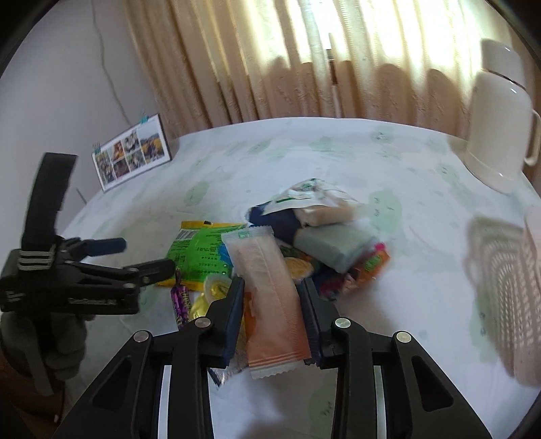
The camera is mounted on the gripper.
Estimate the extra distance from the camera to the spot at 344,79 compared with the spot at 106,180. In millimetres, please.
130
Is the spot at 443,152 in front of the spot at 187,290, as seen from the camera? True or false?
false
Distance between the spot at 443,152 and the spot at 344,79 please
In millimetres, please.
582
